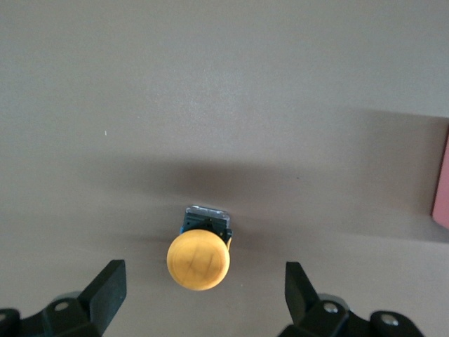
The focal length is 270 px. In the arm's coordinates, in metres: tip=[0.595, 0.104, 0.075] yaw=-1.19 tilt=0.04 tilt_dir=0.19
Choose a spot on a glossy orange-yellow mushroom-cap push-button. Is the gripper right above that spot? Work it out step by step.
Glossy orange-yellow mushroom-cap push-button: pixel (199, 260)
Spot straight below the gripper: (208, 268)
Offset right in the picture ≈ -0.005 m
Offset up in the picture ≈ 0.004 m
Picture right, in the arm's axes = (cos(yaw), sin(yaw)) = (cos(-1.19), sin(-1.19)) = (0.372, -0.928)
Picture up, in the arm's axes = (-sin(yaw), cos(yaw)) = (0.928, 0.372)
Move = offset right × picture right + offset up × picture up = -0.005 × (0.372, -0.928) + 0.004 × (0.928, 0.372) = (0.002, 0.006) m
Target = tip + move = (0.595, 0.104) + (0.002, 0.006) = (0.597, 0.110) m
Distance to move = √(0.002² + 0.006²) = 0.006 m
Lined up (within 0.02 m)? 0.006 < 0.02, so yes
